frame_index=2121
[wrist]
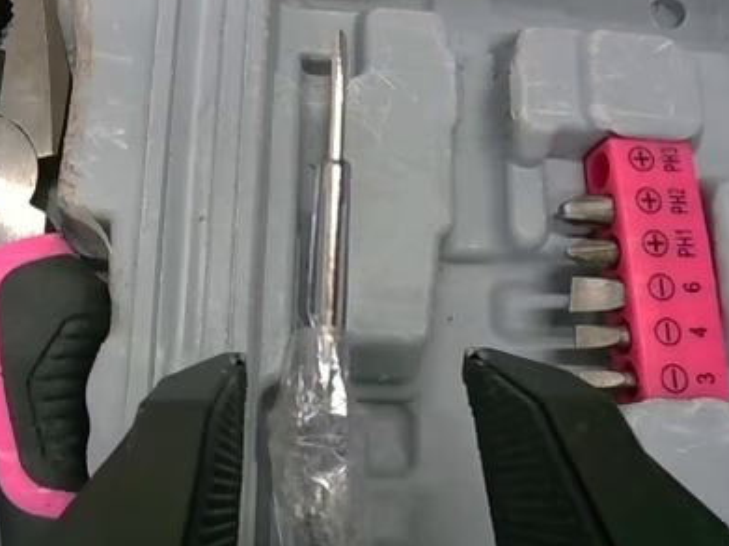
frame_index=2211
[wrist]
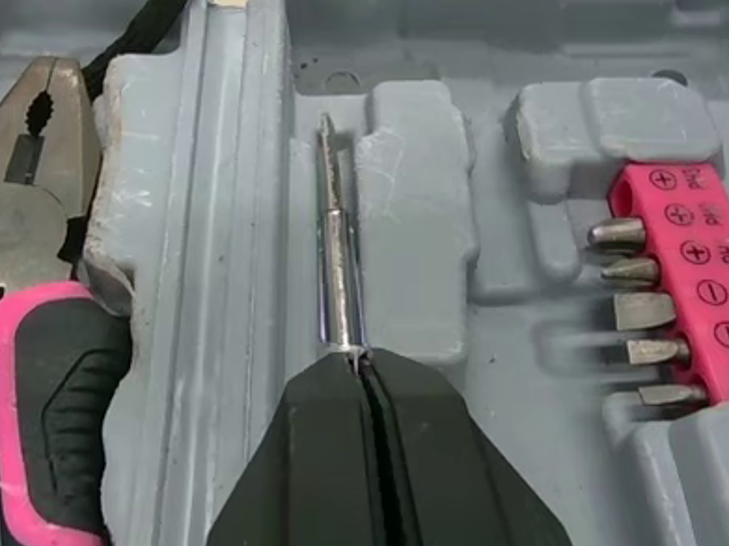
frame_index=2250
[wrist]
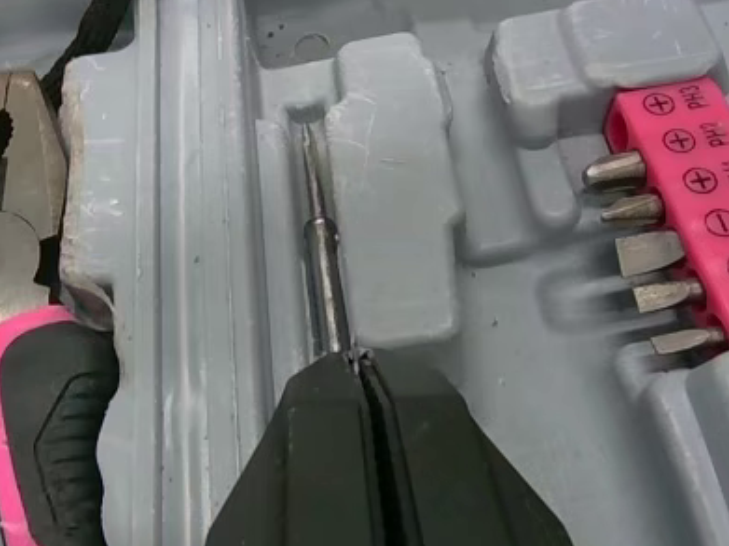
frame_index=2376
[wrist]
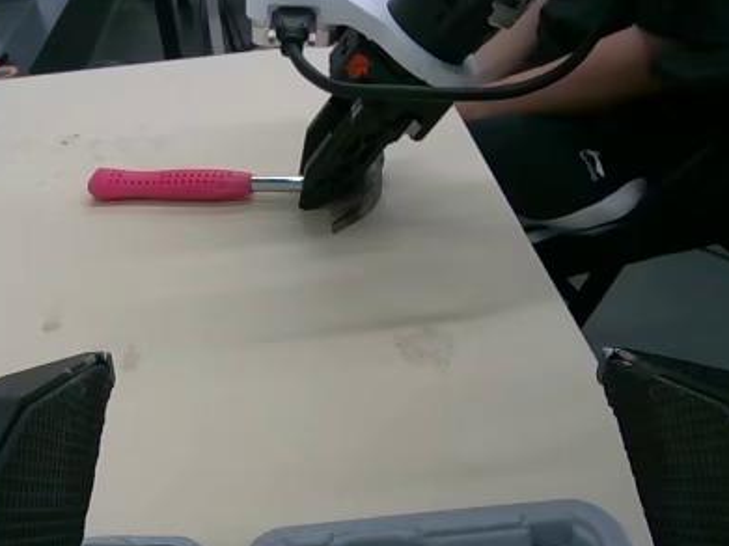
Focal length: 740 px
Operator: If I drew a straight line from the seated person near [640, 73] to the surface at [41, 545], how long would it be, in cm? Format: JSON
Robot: {"value_cm": 91}
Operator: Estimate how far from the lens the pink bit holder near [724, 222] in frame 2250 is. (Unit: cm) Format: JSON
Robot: {"value_cm": 11}
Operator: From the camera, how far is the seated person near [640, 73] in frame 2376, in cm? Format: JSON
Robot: {"value_cm": 87}
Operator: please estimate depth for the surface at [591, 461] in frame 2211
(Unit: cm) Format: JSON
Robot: {"value_cm": 12}
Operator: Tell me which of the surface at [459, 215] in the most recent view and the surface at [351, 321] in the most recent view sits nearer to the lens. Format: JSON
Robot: {"value": "surface at [351, 321] in the most recent view"}
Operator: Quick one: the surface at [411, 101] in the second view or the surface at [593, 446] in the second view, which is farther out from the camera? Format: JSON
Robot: {"value": "surface at [411, 101] in the second view"}
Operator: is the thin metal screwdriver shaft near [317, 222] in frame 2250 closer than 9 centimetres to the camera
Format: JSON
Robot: {"value": false}
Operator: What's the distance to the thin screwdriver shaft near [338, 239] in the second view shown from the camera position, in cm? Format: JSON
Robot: {"value_cm": 13}
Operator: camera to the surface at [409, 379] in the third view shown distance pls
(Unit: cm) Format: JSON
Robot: {"value_cm": 9}
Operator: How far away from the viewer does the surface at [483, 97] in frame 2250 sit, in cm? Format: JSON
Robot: {"value_cm": 14}
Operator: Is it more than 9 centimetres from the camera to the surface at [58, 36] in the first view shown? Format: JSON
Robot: {"value": true}
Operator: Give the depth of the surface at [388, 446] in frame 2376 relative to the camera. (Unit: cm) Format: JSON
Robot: {"value_cm": 28}
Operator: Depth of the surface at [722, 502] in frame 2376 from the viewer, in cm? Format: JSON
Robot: {"value_cm": 8}
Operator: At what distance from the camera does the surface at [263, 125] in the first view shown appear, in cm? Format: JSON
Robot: {"value_cm": 12}
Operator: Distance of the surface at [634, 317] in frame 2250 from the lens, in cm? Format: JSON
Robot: {"value_cm": 12}
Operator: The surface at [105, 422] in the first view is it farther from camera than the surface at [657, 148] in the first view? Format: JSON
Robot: {"value": false}
